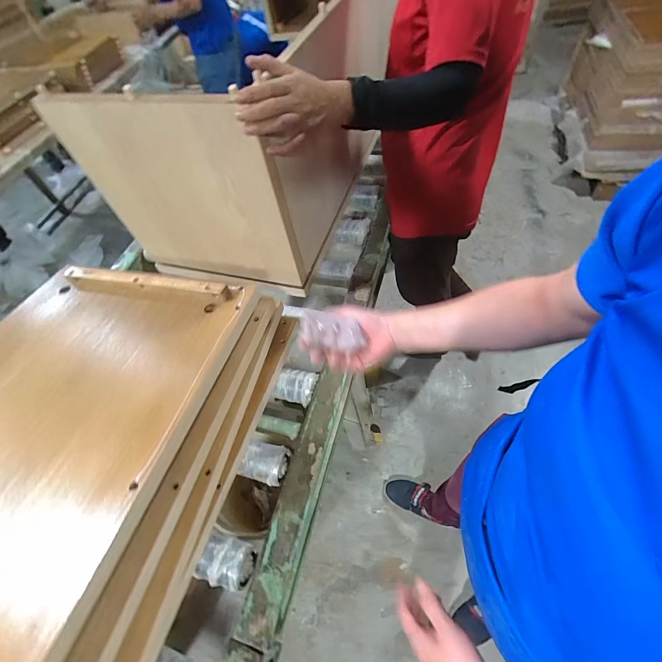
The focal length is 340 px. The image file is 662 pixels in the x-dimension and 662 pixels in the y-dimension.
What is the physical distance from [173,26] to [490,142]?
1.617m

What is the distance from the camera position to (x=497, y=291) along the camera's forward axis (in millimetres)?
430

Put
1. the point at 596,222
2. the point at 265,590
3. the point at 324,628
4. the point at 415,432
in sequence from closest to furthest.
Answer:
the point at 265,590 < the point at 324,628 < the point at 415,432 < the point at 596,222

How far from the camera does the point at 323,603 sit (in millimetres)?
1059

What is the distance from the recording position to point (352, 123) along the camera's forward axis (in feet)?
1.711

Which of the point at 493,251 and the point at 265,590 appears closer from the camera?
the point at 265,590

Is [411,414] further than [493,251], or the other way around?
[493,251]

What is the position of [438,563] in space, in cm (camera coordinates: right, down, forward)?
(33.7, 72.7, 107.6)

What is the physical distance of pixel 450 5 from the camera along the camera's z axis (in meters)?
0.587

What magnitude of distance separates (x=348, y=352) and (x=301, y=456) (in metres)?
0.213

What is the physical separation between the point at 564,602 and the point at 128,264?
3.350ft

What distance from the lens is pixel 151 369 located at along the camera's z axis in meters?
0.507

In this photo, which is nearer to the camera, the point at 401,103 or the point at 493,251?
the point at 401,103

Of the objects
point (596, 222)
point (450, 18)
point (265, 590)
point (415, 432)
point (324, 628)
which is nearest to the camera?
point (265, 590)

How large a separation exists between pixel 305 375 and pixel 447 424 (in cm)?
86.9

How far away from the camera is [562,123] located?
1.999m

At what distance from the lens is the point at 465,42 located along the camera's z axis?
663mm

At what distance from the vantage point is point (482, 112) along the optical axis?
0.697 m

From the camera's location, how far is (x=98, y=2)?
1.403 metres

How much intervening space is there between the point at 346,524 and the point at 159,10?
215.1 cm

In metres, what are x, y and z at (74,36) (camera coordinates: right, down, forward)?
(-1.084, -1.243, 1.452)

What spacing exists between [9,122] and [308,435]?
1.381 metres

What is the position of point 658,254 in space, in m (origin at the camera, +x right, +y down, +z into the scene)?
(0.190, -0.044, 0.200)
